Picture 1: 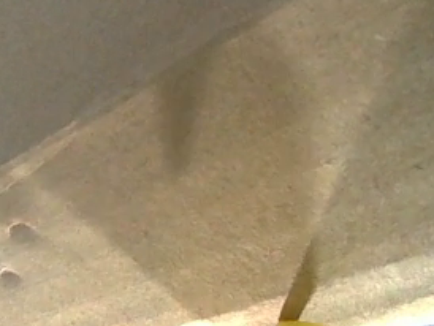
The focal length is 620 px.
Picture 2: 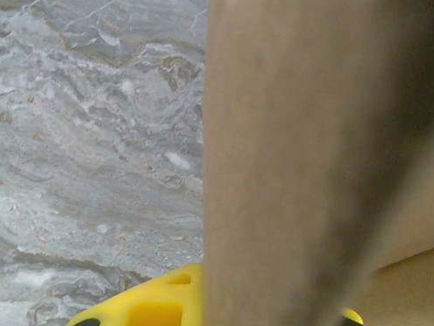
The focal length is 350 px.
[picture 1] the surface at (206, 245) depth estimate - 0.101 metres
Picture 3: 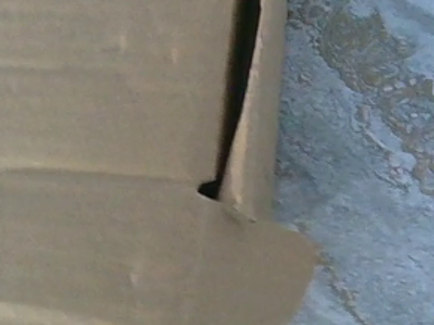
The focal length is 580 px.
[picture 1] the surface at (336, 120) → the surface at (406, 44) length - 0.014 metres
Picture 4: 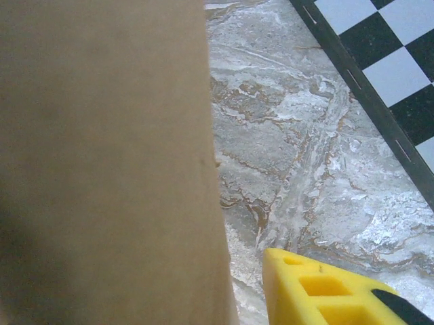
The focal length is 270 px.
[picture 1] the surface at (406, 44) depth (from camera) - 0.078 metres
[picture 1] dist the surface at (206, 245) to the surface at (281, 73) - 0.032 metres
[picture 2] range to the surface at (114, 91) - 0.414 metres
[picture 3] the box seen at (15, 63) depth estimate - 0.185 metres
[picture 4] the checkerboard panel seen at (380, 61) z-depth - 0.232 metres
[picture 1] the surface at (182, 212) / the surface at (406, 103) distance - 0.039 metres
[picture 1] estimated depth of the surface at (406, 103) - 0.081 metres
